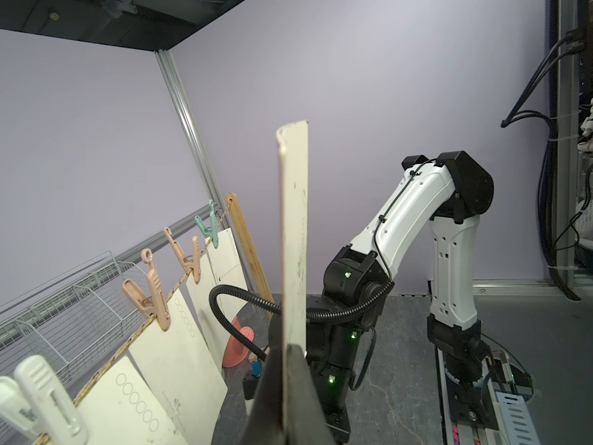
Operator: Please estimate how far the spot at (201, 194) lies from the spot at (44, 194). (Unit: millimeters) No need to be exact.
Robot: 461
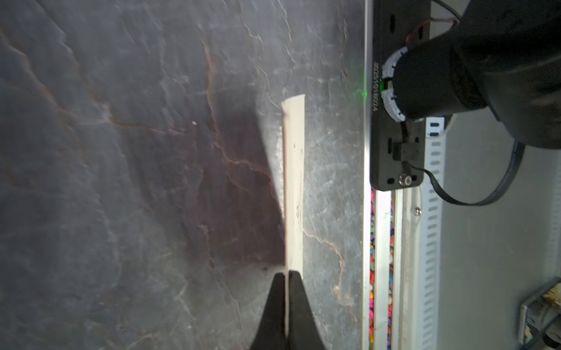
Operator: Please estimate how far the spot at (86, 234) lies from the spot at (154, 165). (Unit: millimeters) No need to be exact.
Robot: 56
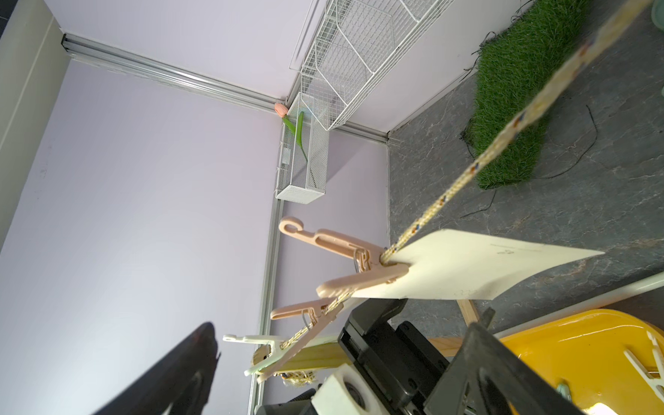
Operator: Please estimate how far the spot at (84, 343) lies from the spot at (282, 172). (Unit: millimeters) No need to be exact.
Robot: 578
